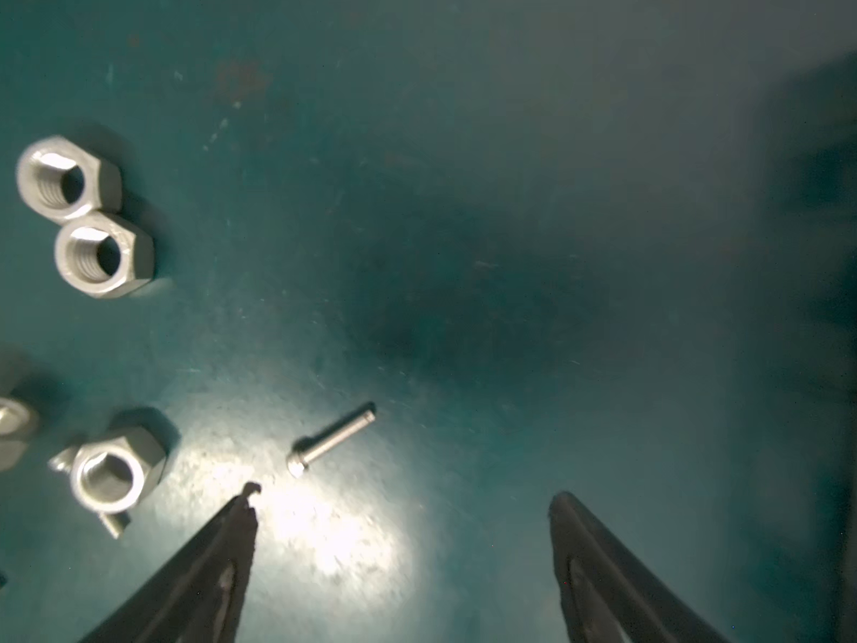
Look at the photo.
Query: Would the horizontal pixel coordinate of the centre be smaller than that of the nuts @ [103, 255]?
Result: no
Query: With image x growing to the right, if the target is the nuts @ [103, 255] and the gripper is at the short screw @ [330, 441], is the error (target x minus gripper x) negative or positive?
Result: negative
